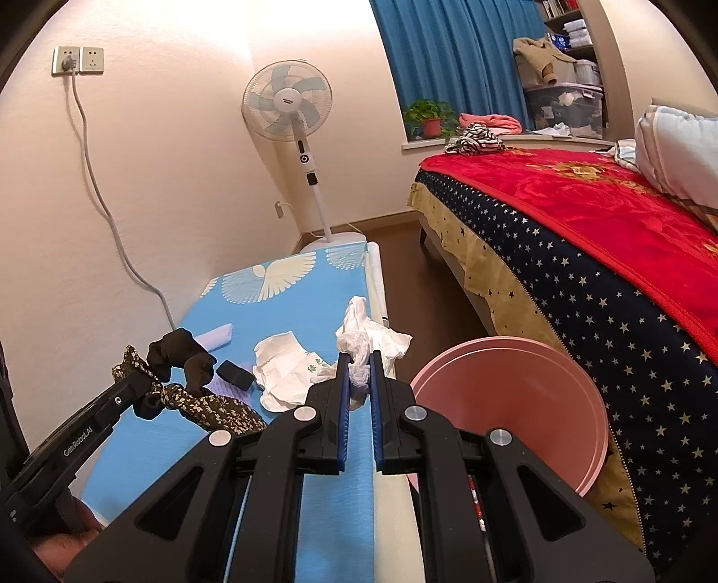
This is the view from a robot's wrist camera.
Camera distance of the point at (x=507, y=361), in cm? 33.5
Camera distance of the point at (x=492, y=128), in cm? 140.6
Camera distance of the point at (x=461, y=258), in cm? 72.2
Camera distance of the point at (x=434, y=337), in cm? 88.3
Camera distance of the point at (x=176, y=374), in cm? 34.8
Camera distance of the point at (x=202, y=303), in cm? 61.4
How far back from the lens is the point at (x=525, y=256), in cm? 37.0
How far is it from the point at (x=507, y=361) over to the point at (x=461, y=258), in cm? 43.9
